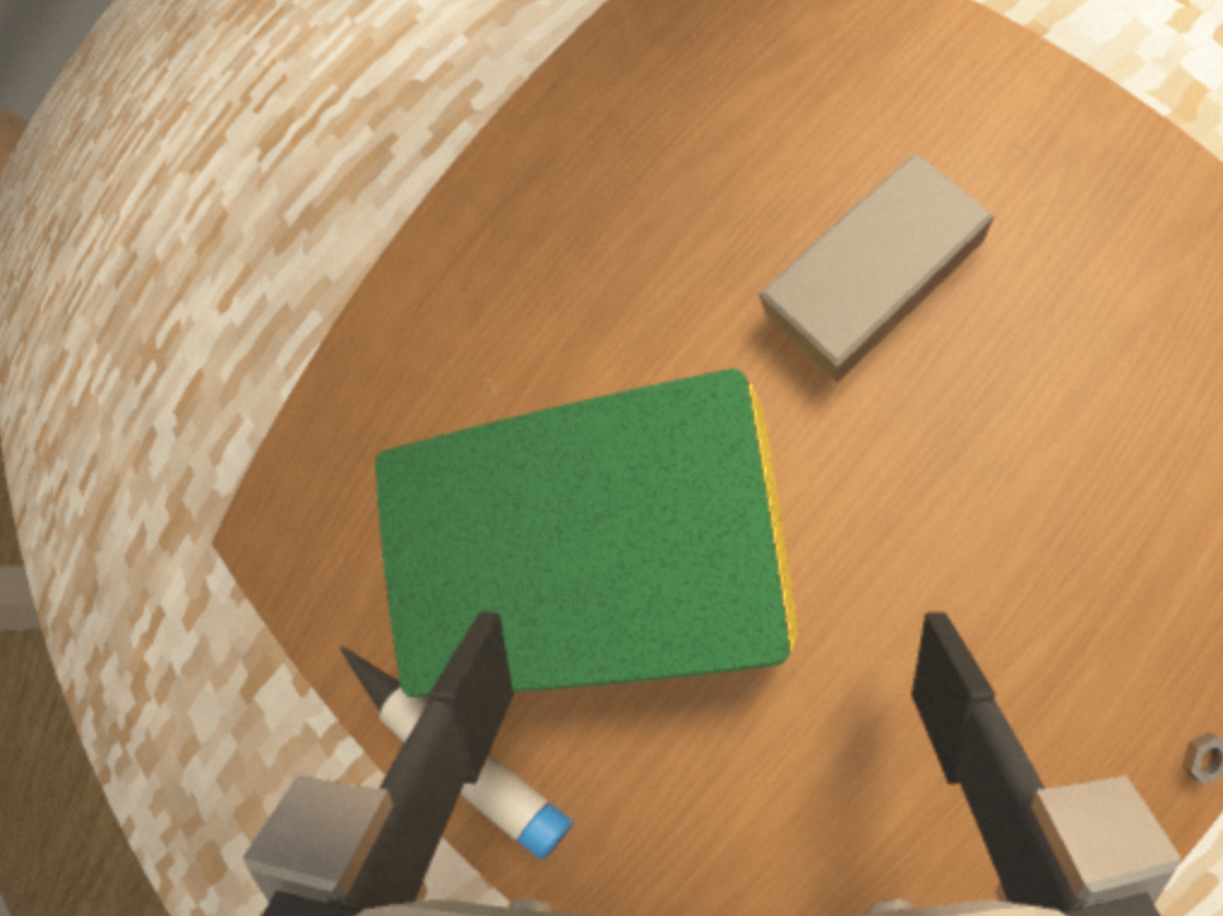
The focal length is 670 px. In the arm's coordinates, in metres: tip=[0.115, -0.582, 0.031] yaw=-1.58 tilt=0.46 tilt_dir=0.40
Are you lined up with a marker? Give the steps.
Marker: at (496, 782)
Going straight down, the gripper lands at: (722, 651)
Offset right in the image ≈ -0.072 m
Offset up in the image ≈ -0.047 m
Image right, in the arm's axes = (cos(yaw), sin(yaw)) = (cos(-1.58), sin(-1.58)) = (-0.009, -1.000)
Image up, in the arm's axes = (-sin(yaw), cos(yaw)) = (1.000, -0.009)
Move = offset right · image right + offset up · image up = -0.072 · (-0.009, -1.000) + (-0.047) · (1.000, -0.009) = (-0.046, 0.072) m
Target = tip + move = (0.115, -0.582) + (-0.046, 0.072) = (0.069, -0.510) m
Length of the move = √((-0.046)² + 0.072²) = 0.085 m
Lined up (within 0.02 m)? 0.085 ≥ 0.02, so no
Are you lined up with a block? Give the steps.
Block: at (875, 265)
Going straight down, the gripper lands at: (722, 651)
Offset right in the image ≈ 0.038 m
Offset up in the image ≈ 0.095 m
Image right, in the arm's axes = (cos(yaw), sin(yaw)) = (cos(-1.58), sin(-1.58)) = (-0.009, -1.000)
Image up, in the arm's axes = (-sin(yaw), cos(yaw)) = (1.000, -0.009)
Move = offset right · image right + offset up · image up = 0.038 · (-0.009, -1.000) + 0.095 · (1.000, -0.009) = (0.095, -0.039) m
Target = tip + move = (0.115, -0.582) + (0.095, -0.039) = (0.210, -0.621) m
Length of the move = √(0.095² + (-0.039)²) = 0.103 m
Lined up (within 0.02 m)? 0.103 ≥ 0.02, so no
